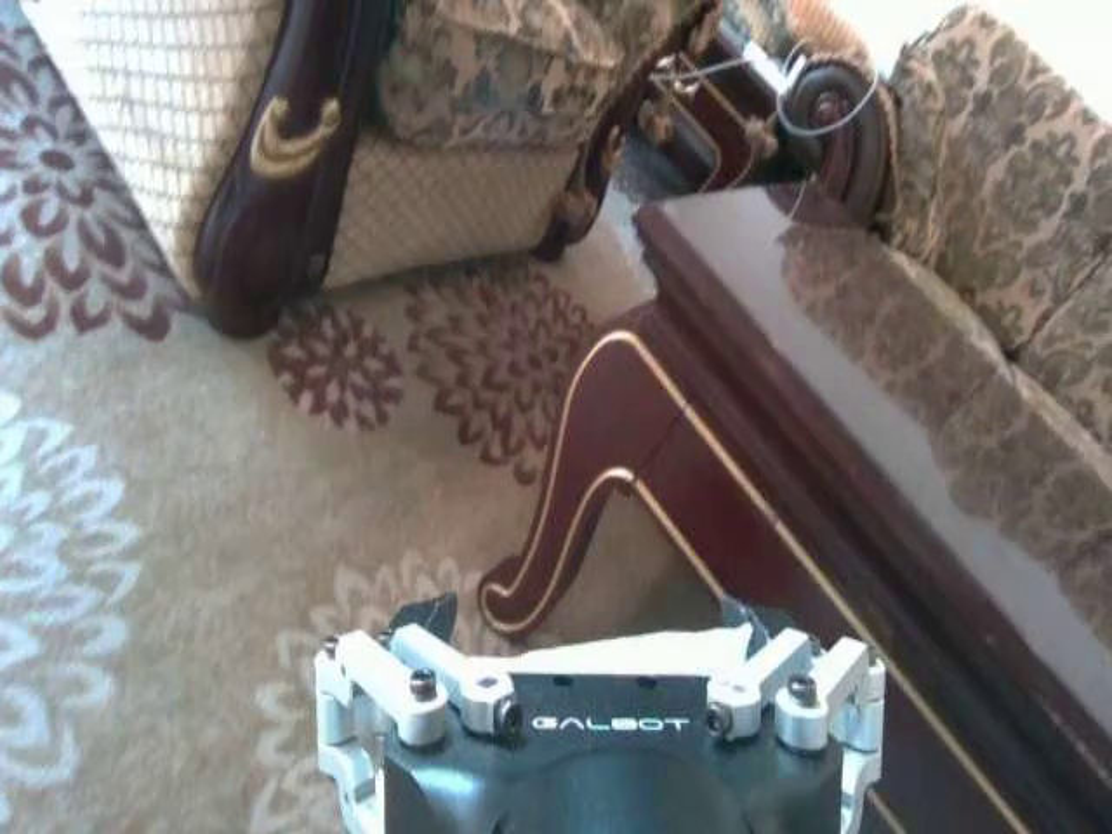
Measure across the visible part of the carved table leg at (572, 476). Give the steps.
Real size ≈ 38.4 cm
Edge pixels: (483, 613), (646, 364)
Size in the image = √((646 - 483)² + (613 - 364)²) = 298 px
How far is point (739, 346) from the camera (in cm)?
49.4
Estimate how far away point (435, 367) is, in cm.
103.8
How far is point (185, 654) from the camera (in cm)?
59.9
